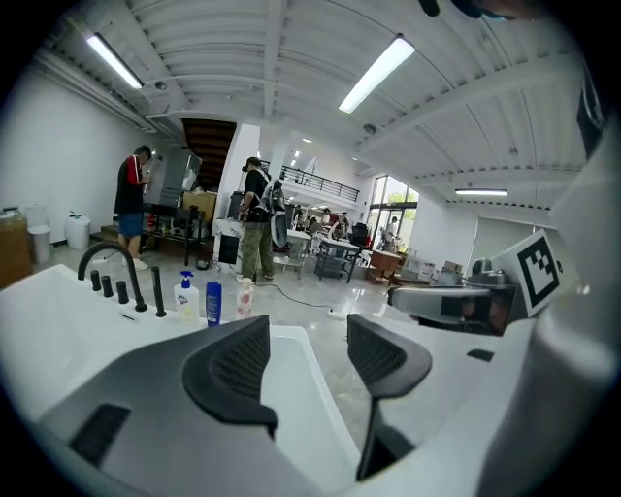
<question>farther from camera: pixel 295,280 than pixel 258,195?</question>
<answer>Yes.</answer>
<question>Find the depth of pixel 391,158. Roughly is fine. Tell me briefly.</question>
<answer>The distance between the lens and pixel 391,158 is 9 feet.</answer>
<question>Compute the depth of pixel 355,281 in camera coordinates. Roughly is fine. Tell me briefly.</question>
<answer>From the viewpoint of this photo, pixel 355,281 is 10 feet away.</answer>
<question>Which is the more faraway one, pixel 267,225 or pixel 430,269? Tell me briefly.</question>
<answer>Of the pair pixel 267,225 and pixel 430,269, the one farther out is pixel 430,269.</answer>
